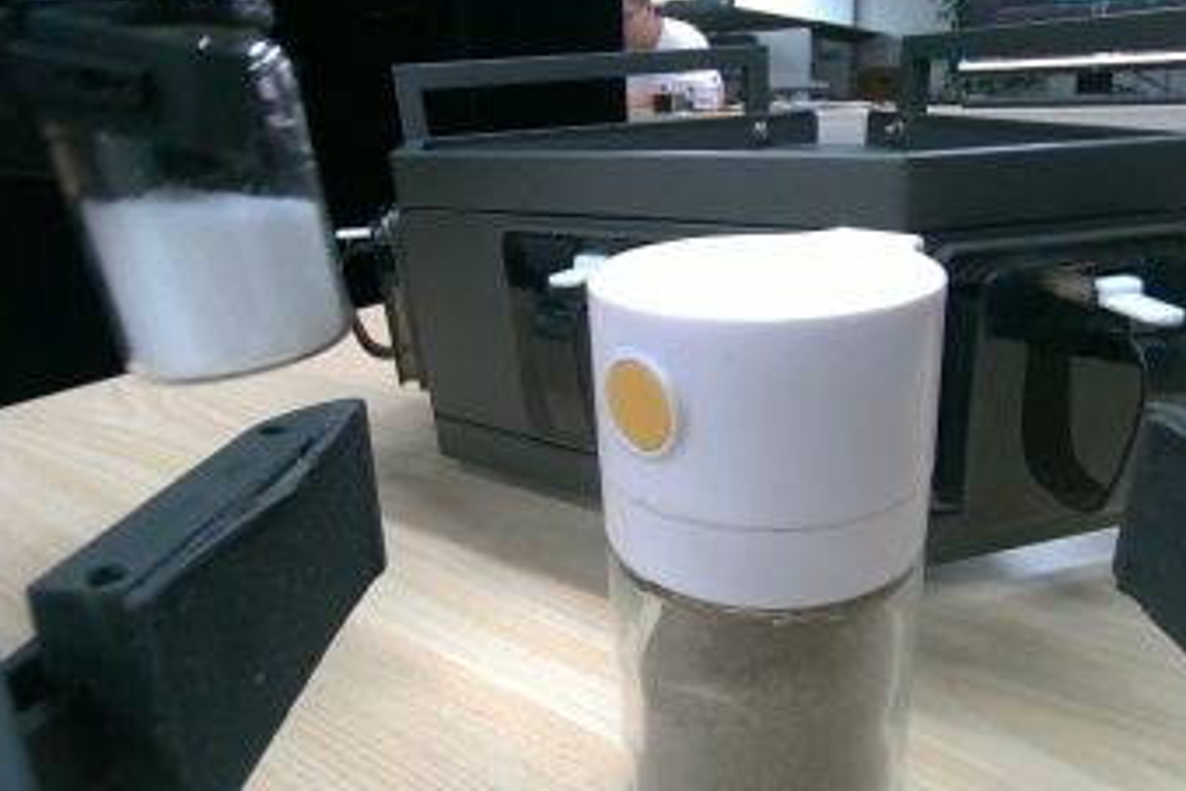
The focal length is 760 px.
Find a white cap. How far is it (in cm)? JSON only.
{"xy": [764, 330], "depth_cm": 11.2}
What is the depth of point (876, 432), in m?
0.122
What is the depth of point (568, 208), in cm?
29.5
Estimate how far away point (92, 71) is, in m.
0.202
